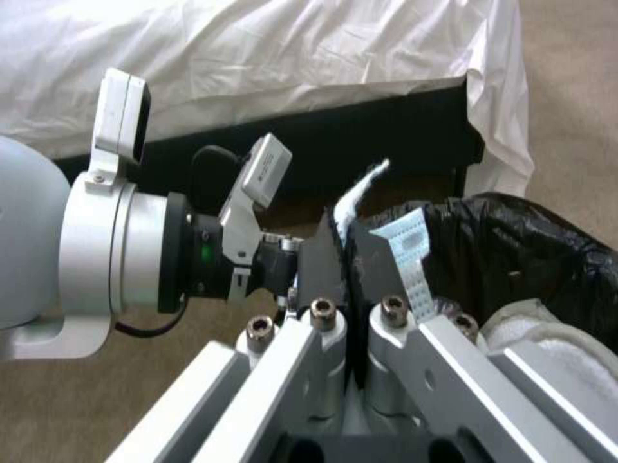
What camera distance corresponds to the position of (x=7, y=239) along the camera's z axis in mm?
202

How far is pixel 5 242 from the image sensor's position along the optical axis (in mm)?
202

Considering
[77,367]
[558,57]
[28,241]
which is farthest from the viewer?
[558,57]

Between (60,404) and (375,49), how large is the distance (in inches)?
39.06

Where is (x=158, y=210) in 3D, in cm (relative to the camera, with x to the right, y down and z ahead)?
(-11.7, -1.2, 24.3)

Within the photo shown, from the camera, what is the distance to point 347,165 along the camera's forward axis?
758mm

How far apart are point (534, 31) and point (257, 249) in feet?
6.525

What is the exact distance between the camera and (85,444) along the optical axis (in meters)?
0.728

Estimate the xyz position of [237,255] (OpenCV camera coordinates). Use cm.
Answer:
(-5.7, 1.4, 25.1)

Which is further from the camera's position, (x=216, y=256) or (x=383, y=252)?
(x=216, y=256)

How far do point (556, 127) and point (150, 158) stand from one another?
129.2 centimetres

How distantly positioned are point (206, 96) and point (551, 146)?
107.3cm

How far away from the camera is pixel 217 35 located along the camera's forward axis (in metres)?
0.610

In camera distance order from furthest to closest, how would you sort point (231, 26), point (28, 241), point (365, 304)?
1. point (231, 26)
2. point (28, 241)
3. point (365, 304)

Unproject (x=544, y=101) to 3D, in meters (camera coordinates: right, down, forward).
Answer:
(0.911, -0.378, 1.202)

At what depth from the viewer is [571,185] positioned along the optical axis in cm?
90.0

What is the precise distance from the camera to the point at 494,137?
2.233 feet

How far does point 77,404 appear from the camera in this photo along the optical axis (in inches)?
31.12

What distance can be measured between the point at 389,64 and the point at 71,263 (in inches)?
22.54

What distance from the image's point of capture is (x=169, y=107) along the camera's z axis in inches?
26.74

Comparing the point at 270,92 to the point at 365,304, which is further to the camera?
the point at 270,92

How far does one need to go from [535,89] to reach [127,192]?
1533 mm
